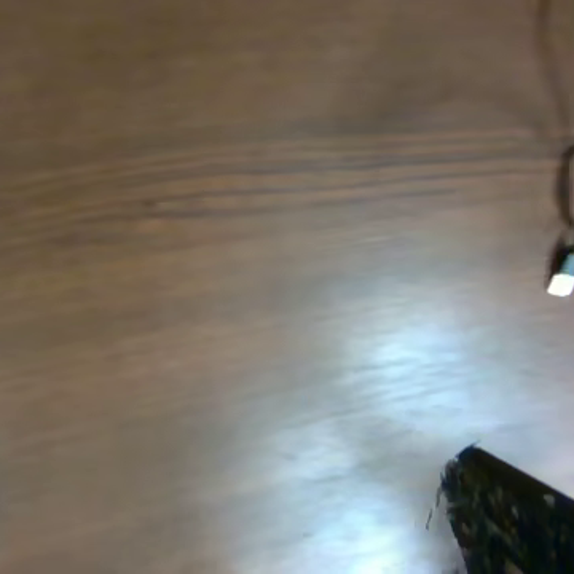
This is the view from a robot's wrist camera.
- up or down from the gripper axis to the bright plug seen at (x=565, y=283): down
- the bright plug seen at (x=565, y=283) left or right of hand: right
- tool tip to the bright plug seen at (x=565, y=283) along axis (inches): 10.4
